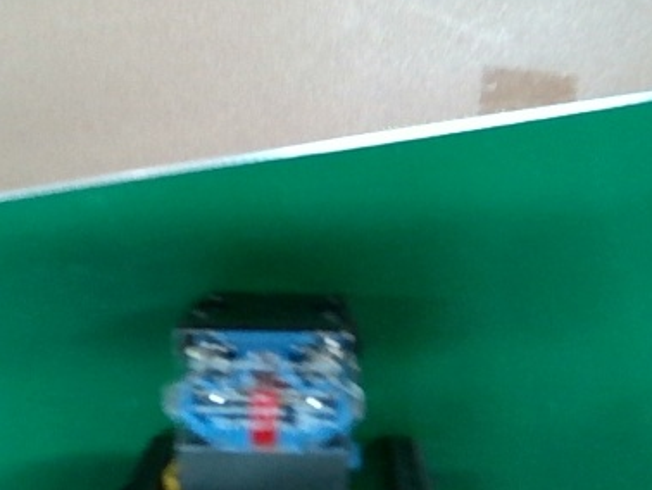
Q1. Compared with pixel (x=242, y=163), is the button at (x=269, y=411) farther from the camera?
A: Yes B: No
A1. B

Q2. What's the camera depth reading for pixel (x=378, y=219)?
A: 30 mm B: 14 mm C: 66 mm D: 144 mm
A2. D

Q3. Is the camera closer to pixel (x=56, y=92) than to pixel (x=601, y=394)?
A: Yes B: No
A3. B

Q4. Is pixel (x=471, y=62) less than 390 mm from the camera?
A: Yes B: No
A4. A

